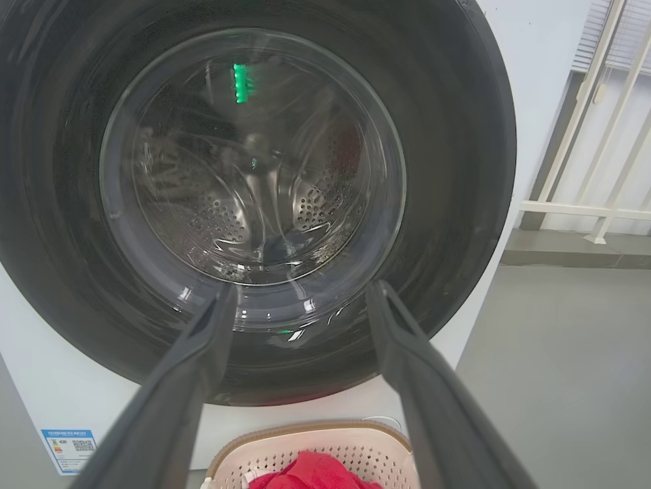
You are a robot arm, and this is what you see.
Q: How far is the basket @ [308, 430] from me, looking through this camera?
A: It's 46.1 cm away.
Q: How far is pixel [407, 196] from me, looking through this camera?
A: It's 36.1 cm away.
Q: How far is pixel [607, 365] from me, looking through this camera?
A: It's 100.8 cm away.
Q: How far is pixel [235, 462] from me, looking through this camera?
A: It's 41.3 cm away.
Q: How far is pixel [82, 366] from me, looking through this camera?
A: It's 36.7 cm away.
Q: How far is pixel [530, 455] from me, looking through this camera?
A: It's 66.2 cm away.
